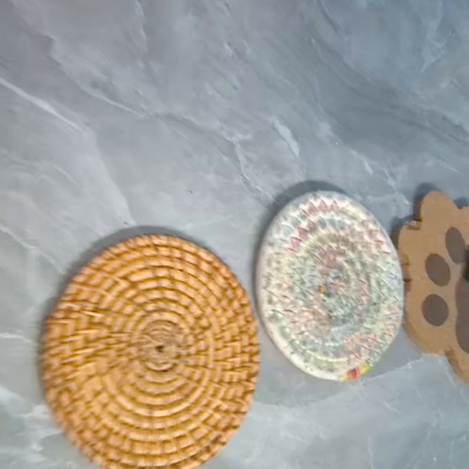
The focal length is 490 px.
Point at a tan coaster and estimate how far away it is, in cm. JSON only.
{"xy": [148, 350], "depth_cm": 23.3}
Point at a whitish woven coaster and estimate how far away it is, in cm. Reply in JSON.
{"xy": [327, 260], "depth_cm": 29.0}
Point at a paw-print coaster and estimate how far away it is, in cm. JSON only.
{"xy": [457, 320], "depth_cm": 33.1}
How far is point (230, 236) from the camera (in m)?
0.271
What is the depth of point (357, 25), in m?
0.351
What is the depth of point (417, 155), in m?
0.354
